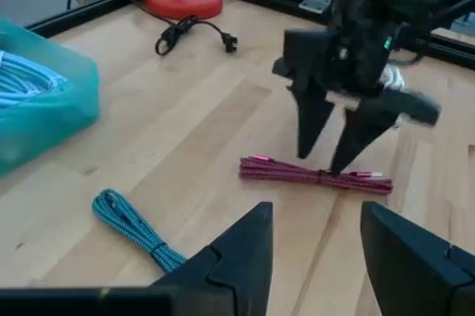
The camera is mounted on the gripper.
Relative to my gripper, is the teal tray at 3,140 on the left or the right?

left

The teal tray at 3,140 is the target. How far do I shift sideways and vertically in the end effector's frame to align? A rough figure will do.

27 cm left, 4 cm down

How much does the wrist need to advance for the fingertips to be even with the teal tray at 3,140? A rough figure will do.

20 cm

